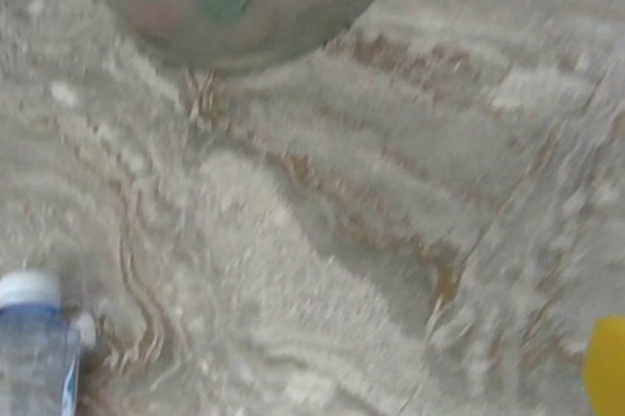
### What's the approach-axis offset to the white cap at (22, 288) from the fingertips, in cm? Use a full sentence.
For the fingertips to be even with the white cap at (22, 288), the arm must advance 18.0 centimeters.

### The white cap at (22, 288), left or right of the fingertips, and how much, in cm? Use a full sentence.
To line the gripper up with the white cap at (22, 288), it needs to move 13.3 centimeters left.

